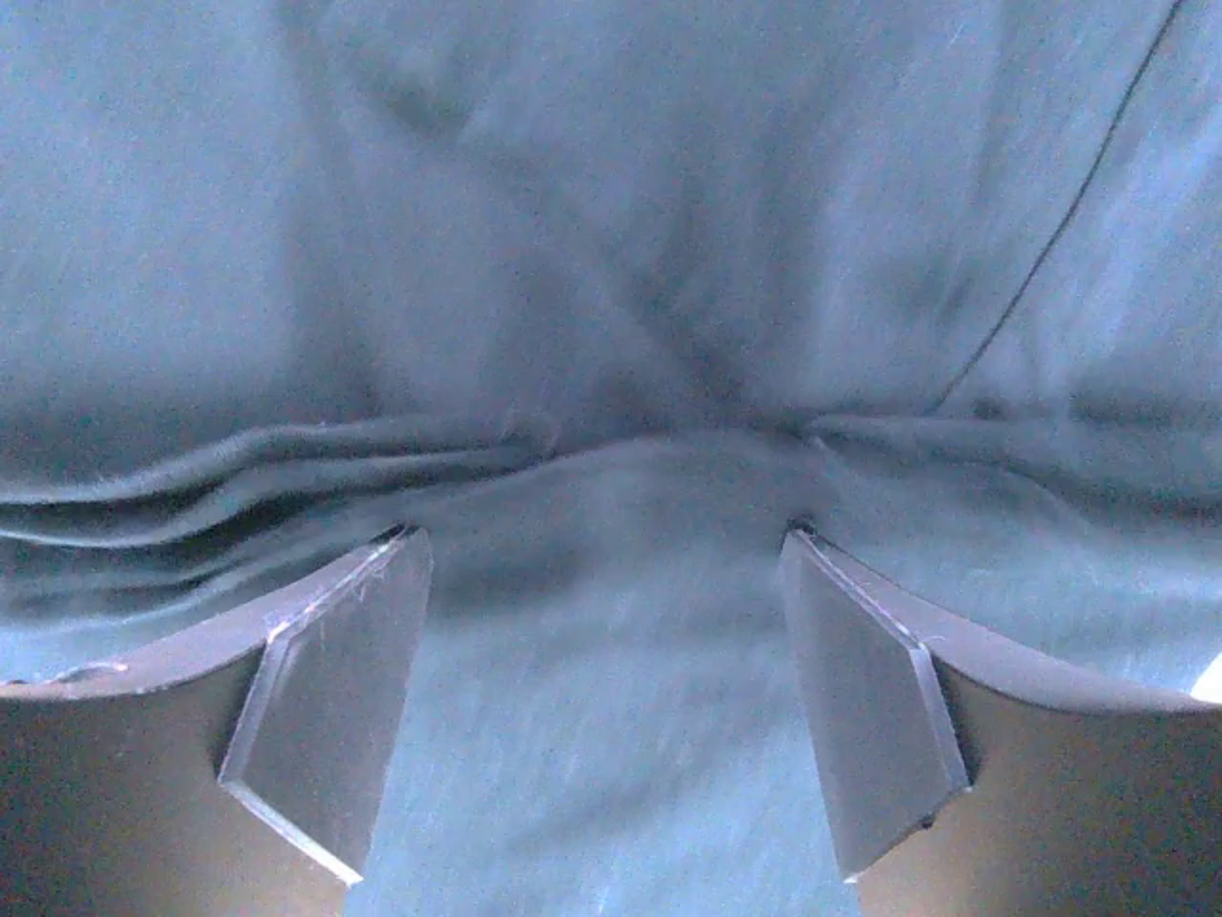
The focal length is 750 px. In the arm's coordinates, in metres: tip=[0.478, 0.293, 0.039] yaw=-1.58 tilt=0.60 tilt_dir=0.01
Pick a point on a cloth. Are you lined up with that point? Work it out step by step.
Cloth: pixel (613, 285)
Spot straight below the gripper: (601, 525)
Gap right in the image ≈ 0.003 m
Gap up in the image ≈ 0.051 m
Image right, in the arm's axes = (cos(yaw), sin(yaw)) = (cos(-1.58), sin(-1.58)) = (-0.009, -1.000)
Image up, in the arm's axes = (-sin(yaw), cos(yaw)) = (1.000, -0.009)
Move = gap right × image right + gap up × image up = 0.003 × (-0.009, -1.000) + 0.051 × (1.000, -0.009) = (0.051, -0.003) m
New position = tip + move = (0.478, 0.293) + (0.051, -0.003) = (0.529, 0.290) m
Length of the move = √(0.051² + (-0.003)²) = 0.051 m
Lined up (within 0.02 m)? 0.051 ≥ 0.02, so no
